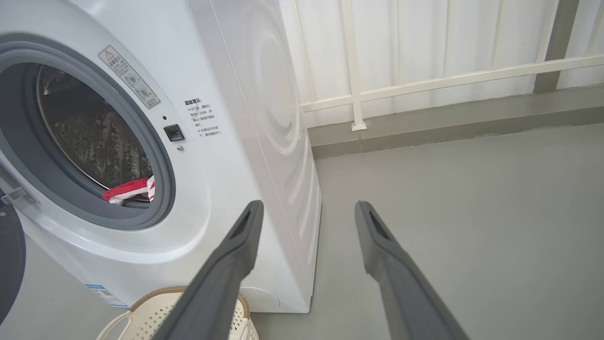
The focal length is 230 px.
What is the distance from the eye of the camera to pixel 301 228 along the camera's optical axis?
0.53 m

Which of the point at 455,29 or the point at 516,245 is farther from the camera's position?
the point at 455,29

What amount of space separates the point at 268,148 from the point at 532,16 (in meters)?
1.23

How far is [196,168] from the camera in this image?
0.34 meters

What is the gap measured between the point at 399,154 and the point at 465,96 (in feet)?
1.67

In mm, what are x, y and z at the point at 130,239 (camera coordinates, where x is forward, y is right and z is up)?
(465, -346, -103)

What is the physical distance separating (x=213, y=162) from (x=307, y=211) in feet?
1.11

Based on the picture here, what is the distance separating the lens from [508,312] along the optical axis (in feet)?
1.44

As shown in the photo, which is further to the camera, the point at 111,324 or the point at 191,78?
the point at 111,324

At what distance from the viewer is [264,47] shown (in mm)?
406

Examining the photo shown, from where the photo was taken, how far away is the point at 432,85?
104.3 centimetres

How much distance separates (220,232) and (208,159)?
13.9cm

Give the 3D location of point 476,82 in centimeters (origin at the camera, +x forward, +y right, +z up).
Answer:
(101.0, 78.6, 47.3)

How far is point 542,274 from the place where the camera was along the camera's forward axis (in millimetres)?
479

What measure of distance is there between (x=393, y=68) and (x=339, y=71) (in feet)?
0.81

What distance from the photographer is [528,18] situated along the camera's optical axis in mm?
849

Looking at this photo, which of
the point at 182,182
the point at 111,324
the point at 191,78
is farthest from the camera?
the point at 111,324

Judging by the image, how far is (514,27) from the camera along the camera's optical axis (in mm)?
875

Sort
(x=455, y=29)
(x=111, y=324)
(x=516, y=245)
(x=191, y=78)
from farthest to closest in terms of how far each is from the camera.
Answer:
(x=455, y=29) → (x=516, y=245) → (x=111, y=324) → (x=191, y=78)

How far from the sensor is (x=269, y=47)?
1.418 ft

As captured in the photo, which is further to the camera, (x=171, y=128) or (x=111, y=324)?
(x=111, y=324)

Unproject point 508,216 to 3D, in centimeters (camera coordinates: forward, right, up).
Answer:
(62.6, 57.8, -7.7)

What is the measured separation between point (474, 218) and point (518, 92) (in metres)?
0.93
